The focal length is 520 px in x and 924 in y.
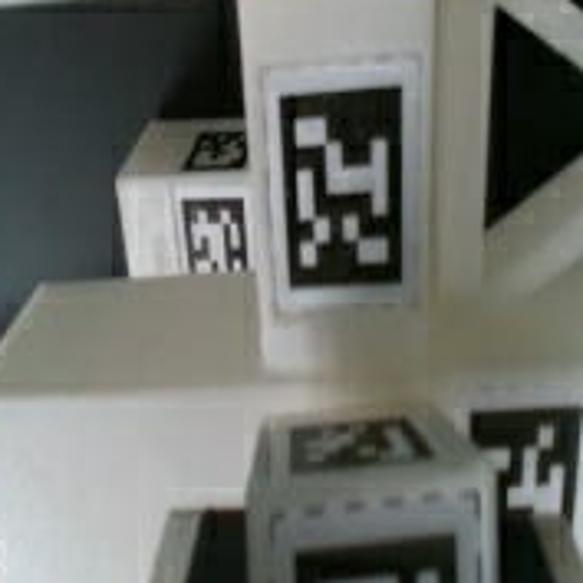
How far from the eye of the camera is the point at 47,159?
20.1 centimetres

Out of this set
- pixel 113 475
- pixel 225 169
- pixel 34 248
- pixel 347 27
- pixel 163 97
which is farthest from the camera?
pixel 34 248

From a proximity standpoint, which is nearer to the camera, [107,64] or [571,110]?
[571,110]

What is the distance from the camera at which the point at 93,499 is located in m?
0.112

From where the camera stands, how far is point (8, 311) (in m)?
0.220

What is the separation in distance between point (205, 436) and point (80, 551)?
3.7 cm

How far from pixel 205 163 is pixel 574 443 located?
0.367ft

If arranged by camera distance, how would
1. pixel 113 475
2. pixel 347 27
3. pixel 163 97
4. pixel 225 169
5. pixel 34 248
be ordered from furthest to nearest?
pixel 34 248, pixel 163 97, pixel 225 169, pixel 113 475, pixel 347 27

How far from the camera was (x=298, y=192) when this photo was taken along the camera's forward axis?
91mm

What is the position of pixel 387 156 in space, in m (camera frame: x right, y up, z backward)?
(0.017, 0.013, -0.090)

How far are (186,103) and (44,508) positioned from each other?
0.324 ft

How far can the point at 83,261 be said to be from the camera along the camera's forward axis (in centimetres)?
20.9

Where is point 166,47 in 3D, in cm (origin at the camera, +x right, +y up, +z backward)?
(-4.4, 4.8, -18.5)

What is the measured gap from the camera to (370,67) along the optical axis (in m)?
0.087

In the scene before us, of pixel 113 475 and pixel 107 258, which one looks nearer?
pixel 113 475

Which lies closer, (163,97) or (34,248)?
(163,97)

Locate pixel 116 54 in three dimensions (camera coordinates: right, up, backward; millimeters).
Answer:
(-61, 47, -188)

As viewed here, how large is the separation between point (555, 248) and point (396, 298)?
32 millimetres

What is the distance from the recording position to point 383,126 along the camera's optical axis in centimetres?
8.9

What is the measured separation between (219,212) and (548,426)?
10.0 cm

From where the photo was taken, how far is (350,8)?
85 millimetres

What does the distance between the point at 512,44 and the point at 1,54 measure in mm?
179

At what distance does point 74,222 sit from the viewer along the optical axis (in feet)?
0.675
